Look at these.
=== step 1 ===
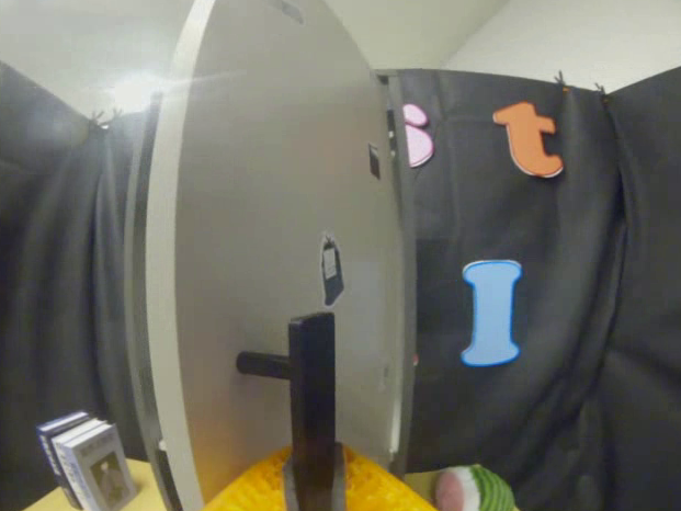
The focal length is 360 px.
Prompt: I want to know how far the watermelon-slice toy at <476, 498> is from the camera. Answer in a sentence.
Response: The z-distance from the camera to the watermelon-slice toy at <476, 498> is 47.9 cm.

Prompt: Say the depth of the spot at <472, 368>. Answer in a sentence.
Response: The camera depth at the spot at <472, 368> is 82.1 cm.

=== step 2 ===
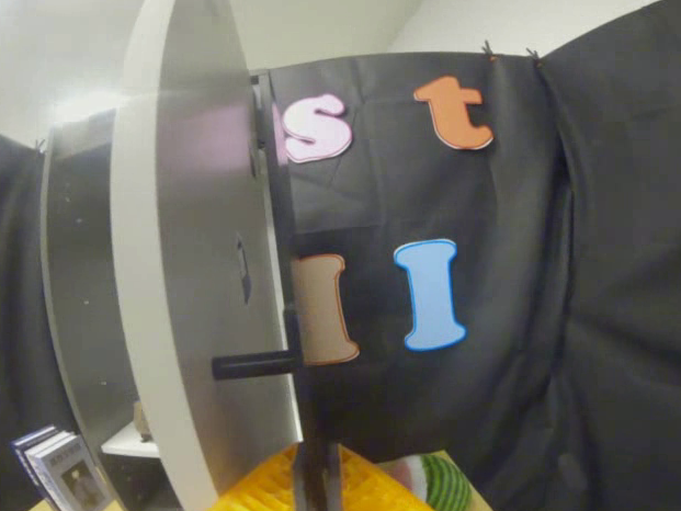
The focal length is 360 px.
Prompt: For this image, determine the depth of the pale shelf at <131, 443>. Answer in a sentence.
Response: Relative to the camera, the pale shelf at <131, 443> sits at a depth of 42.0 cm.

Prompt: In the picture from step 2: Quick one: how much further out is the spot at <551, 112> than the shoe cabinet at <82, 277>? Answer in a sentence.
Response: The spot at <551, 112> is more remote from the camera than the shoe cabinet at <82, 277> by 32.8 cm.

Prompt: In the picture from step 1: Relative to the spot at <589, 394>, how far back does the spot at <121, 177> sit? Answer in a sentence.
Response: Subtracting the depth of the spot at <589, 394> from that of the spot at <121, 177> gives 17.7 cm.

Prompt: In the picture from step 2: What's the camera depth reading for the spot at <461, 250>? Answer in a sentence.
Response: The spot at <461, 250> lies at roughly 84.7 cm from the camera.

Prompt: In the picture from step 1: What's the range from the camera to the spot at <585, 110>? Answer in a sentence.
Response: The camera is separated from the spot at <585, 110> by 81.3 cm.

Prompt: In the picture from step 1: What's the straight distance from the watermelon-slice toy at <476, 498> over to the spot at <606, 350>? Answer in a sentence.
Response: In the real scene, the watermelon-slice toy at <476, 498> and the spot at <606, 350> are separated by 60.9 cm, point to point.

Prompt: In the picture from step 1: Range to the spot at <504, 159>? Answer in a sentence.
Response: The camera is separated from the spot at <504, 159> by 86.1 cm.

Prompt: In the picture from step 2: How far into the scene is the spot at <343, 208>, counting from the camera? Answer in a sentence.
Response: Looking through the camera, the spot at <343, 208> is about 87.8 cm away.

